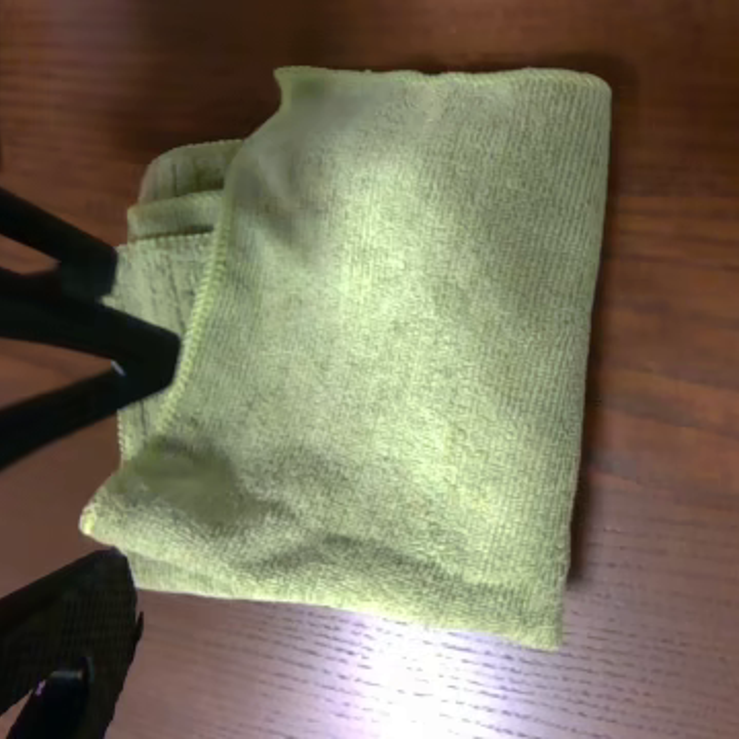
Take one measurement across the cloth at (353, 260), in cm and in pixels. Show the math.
Real size: about 16.2 cm
Opposite edges: (319, 604), (372, 75)
Size in the image = sqrt((372 - 319)^2 + (604 - 75)^2) = 532 px
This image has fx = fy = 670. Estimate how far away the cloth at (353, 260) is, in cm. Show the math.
Distance from the camera = focal length * real size / size in the image = 670 * 16.2 / 532 = 20.4 cm
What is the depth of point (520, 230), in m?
0.182
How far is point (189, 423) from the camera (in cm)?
21.3
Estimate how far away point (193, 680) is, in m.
0.250
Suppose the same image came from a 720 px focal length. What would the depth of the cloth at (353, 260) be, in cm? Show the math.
Distance from the camera = focal length * real size / size in the image = 720 * 16.2 / 532 = 21.9 cm
